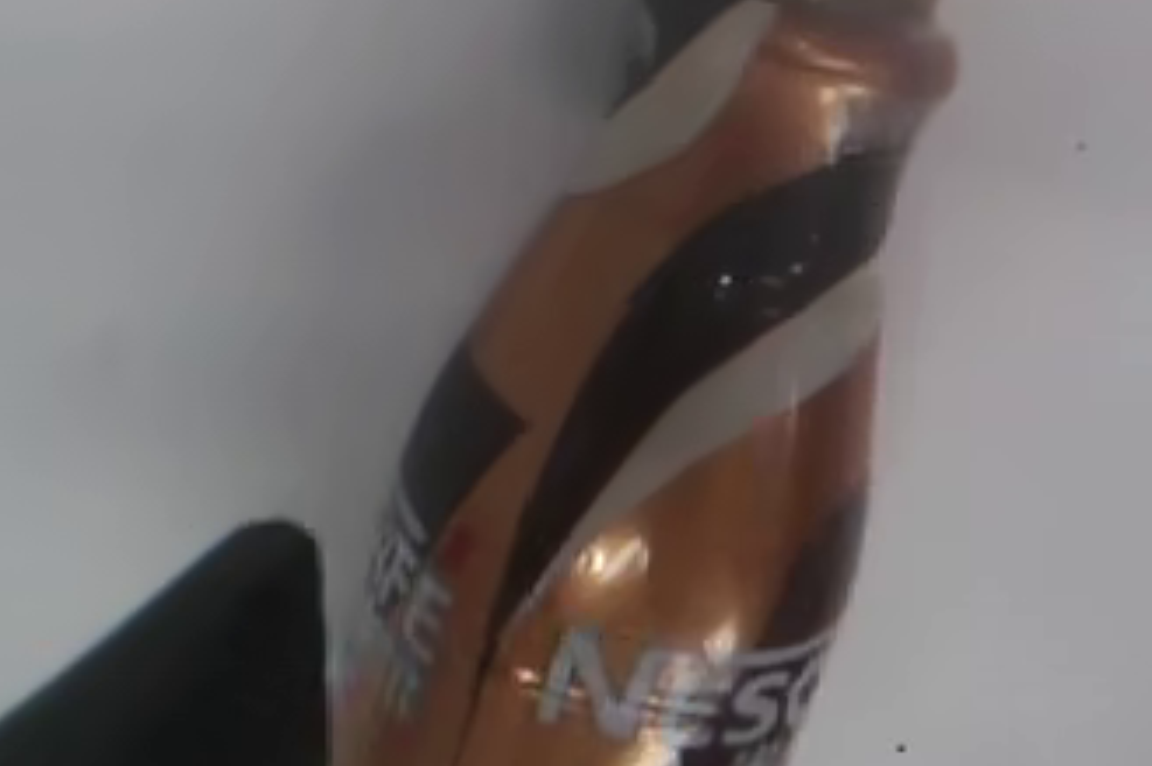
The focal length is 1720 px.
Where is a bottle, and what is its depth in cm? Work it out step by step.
Location: (649, 603)
Edges: (453, 354), (865, 491)
Size in the image = √((865 - 453)² + (491 - 354)²) = 434 px
Real size ≈ 5.0 cm
Depth = focal length · real size / size in the image = 1720 · 5.0 / 434 = 19.8 cm
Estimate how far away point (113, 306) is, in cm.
23.2
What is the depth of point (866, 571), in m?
0.253
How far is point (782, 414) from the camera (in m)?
0.188
